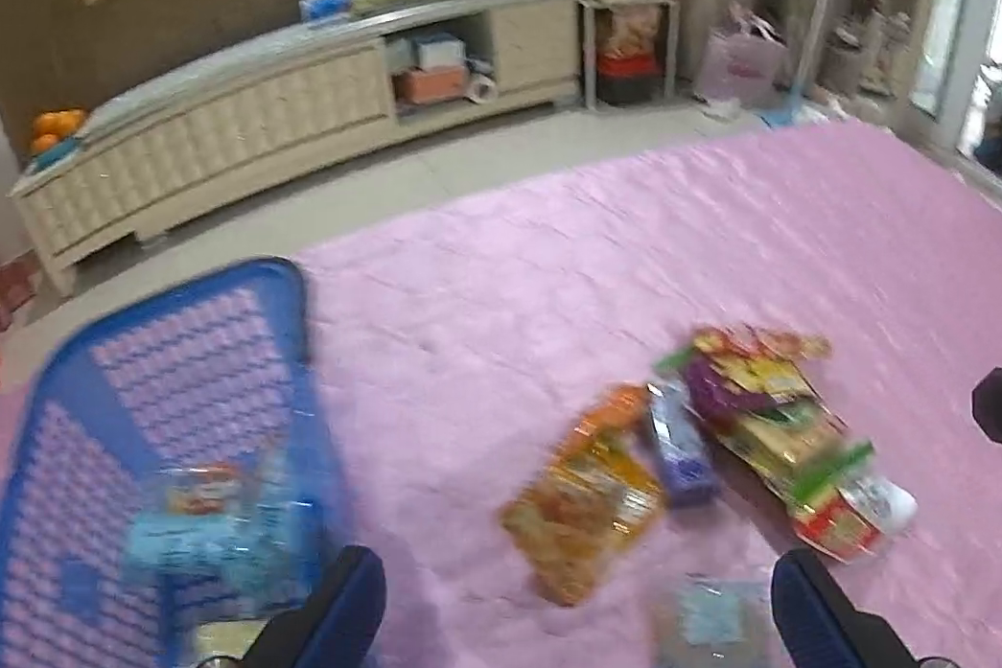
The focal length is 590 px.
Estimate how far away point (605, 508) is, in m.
0.297
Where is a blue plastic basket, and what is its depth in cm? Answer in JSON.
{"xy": [85, 421], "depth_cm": 24.9}
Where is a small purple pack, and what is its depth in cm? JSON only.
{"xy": [680, 444], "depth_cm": 31.2}
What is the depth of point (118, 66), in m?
1.121
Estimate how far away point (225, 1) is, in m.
1.181
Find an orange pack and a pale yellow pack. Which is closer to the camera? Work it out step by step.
Orange pack: pixel (581, 517), depth ~ 28.7 cm
Pale yellow pack: pixel (225, 635), depth ~ 24.2 cm
Depths: 24.2 < 28.7
Closer to the camera: pale yellow pack
